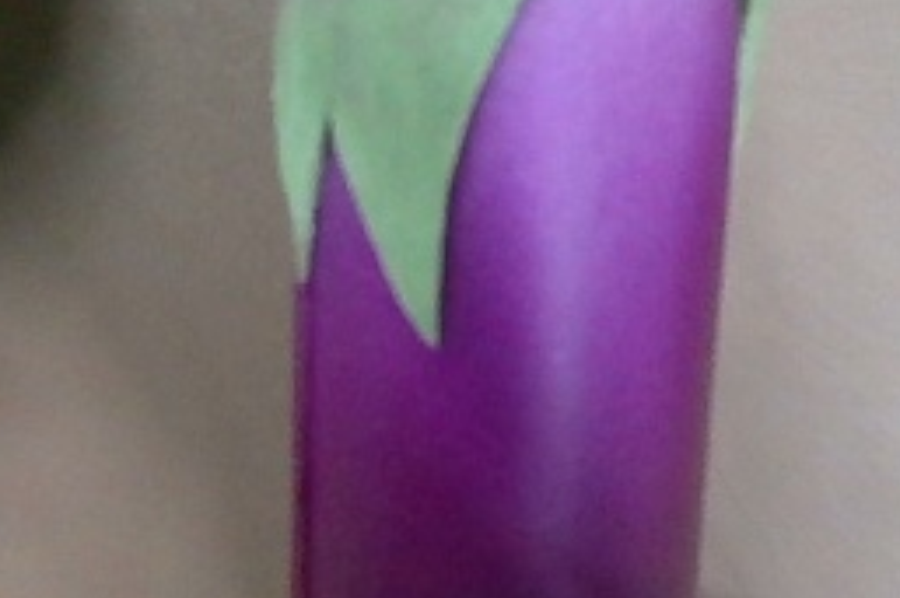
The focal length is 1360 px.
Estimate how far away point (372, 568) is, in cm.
10.4
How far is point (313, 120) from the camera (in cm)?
9.7
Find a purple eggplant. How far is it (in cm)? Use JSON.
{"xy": [513, 36], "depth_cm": 9.0}
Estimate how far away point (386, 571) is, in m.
0.104
